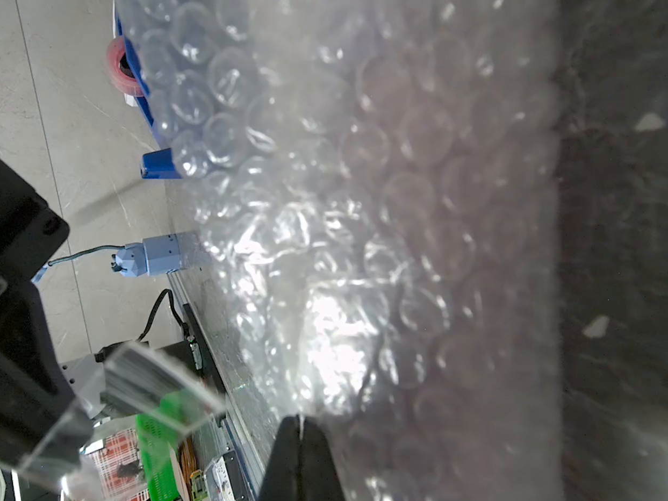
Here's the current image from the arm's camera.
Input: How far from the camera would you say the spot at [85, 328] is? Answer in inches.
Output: 29.4
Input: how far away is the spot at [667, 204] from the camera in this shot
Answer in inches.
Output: 3.1
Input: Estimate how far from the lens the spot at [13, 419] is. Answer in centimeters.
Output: 8.8
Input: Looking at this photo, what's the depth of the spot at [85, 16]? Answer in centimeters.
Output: 54.7
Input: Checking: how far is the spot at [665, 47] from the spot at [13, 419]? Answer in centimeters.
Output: 16.6
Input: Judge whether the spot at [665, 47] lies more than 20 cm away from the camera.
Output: no
